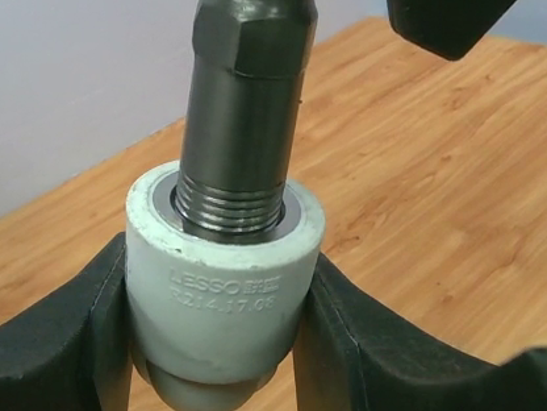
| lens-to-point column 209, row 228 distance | 9.7 cm |
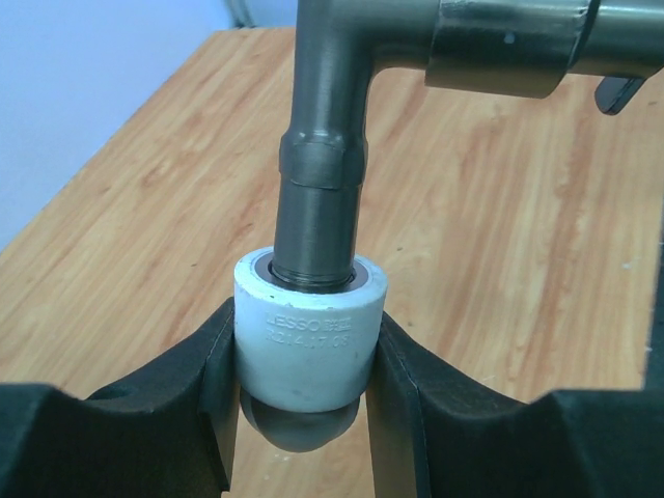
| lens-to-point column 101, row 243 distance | 52.9 cm |
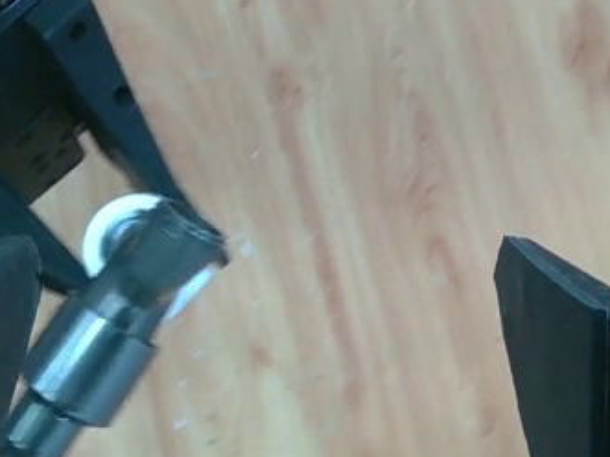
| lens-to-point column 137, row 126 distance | 29.0 cm |
